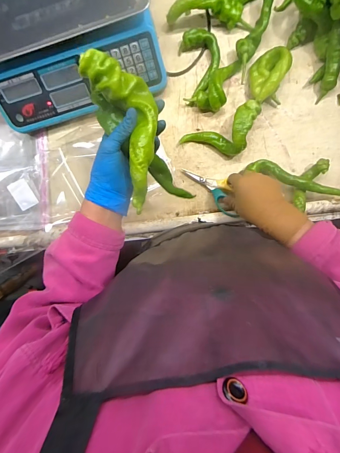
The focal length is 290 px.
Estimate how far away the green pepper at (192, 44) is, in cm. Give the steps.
Edges: (184, 32), (195, 105)
Actual span ~ 14.3 cm
Apparent span = sqrt((195 - 184)**2 + (105 - 32)**2) = 74 px
Distance from the camera = focal length * actual span / apparent span = 290 * 14.3 / 74 = 56.0 cm
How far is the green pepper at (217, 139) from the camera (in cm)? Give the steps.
Edges: (179, 144), (257, 101)
Actual span ~ 17.1 cm
Apparent span = sqrt((257 - 179)**2 + (144 - 101)**2) = 89 px
Distance from the camera = focal length * actual span / apparent span = 290 * 17.1 / 89 = 55.7 cm
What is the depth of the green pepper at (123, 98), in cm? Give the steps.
Edges: (80, 55), (142, 207)
Actual span ~ 21.4 cm
Apparent span = sqrt((142 - 80)**2 + (207 - 55)**2) = 164 px
Distance from the camera = focal length * actual span / apparent span = 290 * 21.4 / 164 = 37.8 cm
